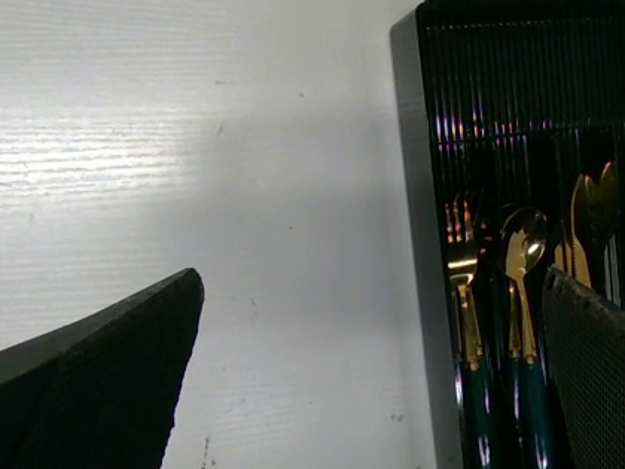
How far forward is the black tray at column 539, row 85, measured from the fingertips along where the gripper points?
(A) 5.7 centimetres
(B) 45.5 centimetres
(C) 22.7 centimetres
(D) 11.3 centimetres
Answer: C
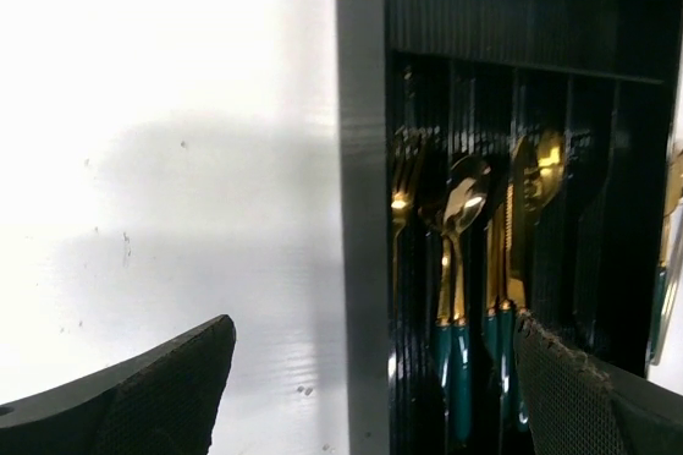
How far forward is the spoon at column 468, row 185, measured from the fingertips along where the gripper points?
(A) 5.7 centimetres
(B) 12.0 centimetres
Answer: B
